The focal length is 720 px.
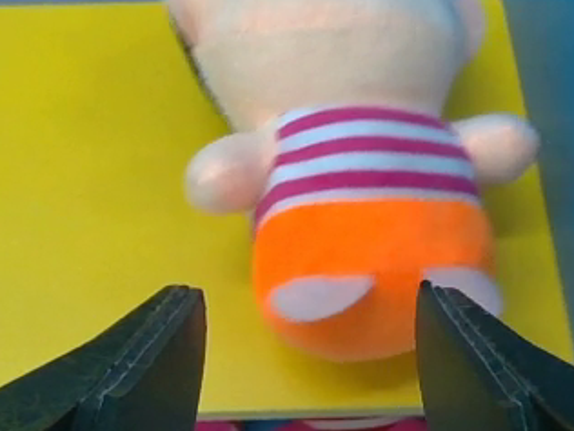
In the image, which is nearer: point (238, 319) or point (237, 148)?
point (237, 148)

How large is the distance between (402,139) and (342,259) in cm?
4.6

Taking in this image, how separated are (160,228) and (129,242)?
0.014m

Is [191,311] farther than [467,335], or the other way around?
[191,311]

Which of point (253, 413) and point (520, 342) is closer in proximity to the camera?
point (520, 342)

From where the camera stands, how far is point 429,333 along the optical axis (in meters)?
0.134

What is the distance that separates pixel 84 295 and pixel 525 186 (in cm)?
18.6

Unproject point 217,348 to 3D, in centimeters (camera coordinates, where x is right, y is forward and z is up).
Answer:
(-2.6, 27.4, -5.0)

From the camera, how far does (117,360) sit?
0.323 ft

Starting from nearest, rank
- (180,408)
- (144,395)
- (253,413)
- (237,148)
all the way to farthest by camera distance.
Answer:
(144,395), (180,408), (237,148), (253,413)

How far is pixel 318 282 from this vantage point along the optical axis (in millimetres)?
215

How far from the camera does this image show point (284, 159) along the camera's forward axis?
23.6 cm

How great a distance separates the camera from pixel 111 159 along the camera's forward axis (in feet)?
1.029

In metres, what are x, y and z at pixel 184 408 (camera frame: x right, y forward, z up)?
(-0.019, 0.131, -0.035)

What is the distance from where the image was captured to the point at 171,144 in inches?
12.42

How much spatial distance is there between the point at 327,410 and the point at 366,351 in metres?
0.046

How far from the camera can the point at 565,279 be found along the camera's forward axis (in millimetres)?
273

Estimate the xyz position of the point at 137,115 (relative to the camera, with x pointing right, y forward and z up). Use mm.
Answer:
(-67, 323, 45)

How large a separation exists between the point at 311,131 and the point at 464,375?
14.3 cm

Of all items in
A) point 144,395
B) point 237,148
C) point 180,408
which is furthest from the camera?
point 237,148

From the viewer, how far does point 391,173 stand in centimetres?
22.4

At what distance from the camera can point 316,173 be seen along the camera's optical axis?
0.747 ft

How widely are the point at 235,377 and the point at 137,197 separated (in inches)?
3.48
